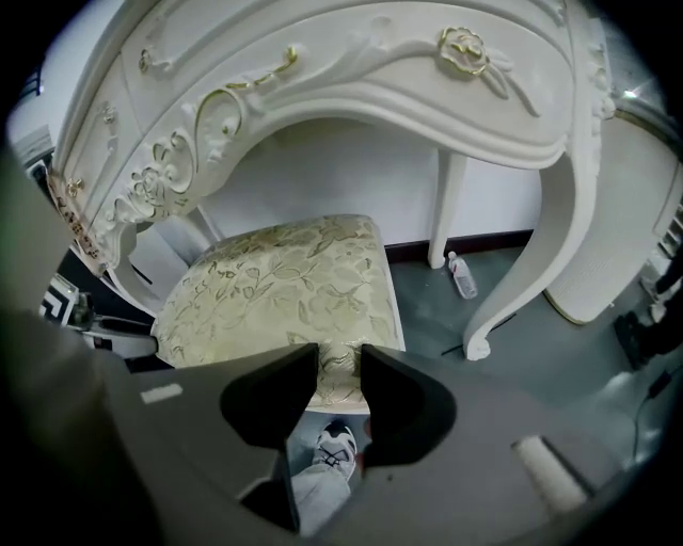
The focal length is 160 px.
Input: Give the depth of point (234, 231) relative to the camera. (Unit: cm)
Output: 64.3 centimetres
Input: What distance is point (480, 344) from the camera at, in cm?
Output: 33.6 centimetres
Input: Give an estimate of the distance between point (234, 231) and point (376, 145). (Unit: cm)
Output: 65.7 centimetres
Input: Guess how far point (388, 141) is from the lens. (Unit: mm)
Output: 390 millimetres
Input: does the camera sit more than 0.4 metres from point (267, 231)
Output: No
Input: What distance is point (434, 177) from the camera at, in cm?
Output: 45.1 centimetres
